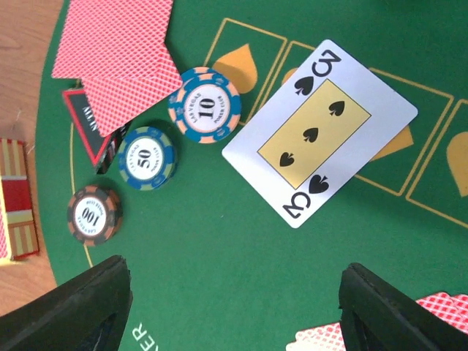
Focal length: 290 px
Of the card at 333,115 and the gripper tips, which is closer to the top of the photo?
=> The card at 333,115
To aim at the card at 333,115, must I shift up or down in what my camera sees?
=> Up
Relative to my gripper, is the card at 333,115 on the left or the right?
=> Right
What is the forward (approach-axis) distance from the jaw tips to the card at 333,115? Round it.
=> Roughly 0.08 m
